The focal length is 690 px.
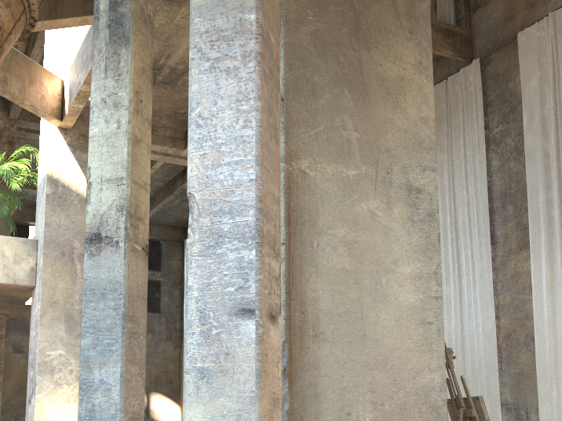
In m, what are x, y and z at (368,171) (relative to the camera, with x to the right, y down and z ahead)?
(0.51, -0.22, 4.12)

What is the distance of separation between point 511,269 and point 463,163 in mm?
2556

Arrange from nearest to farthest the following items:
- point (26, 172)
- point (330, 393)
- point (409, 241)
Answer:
point (330, 393) → point (409, 241) → point (26, 172)

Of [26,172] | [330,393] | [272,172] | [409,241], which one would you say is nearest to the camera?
[272,172]

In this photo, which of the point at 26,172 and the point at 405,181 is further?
the point at 26,172

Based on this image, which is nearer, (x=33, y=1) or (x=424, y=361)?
(x=424, y=361)

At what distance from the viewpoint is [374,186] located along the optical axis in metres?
4.12

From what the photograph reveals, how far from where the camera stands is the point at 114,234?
4.45m

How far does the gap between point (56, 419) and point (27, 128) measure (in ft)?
35.2

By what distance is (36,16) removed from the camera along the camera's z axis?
20.5 feet

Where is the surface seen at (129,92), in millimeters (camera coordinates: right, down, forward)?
(-1013, -780, 4721)

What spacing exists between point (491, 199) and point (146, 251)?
10.8 metres

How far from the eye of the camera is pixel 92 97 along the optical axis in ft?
15.7

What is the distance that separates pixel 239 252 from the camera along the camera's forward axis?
2.75 meters

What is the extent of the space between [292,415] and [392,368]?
71cm

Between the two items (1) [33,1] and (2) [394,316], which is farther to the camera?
(1) [33,1]

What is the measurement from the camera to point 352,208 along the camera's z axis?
13.1 feet

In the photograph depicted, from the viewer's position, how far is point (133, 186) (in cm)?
459

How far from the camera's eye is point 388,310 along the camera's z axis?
3.94 meters

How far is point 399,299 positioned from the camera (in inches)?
157

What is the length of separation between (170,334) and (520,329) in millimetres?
17667

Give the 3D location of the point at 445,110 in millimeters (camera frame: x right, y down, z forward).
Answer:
(3529, -2120, 15574)

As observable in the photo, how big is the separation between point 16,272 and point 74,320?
1.13m
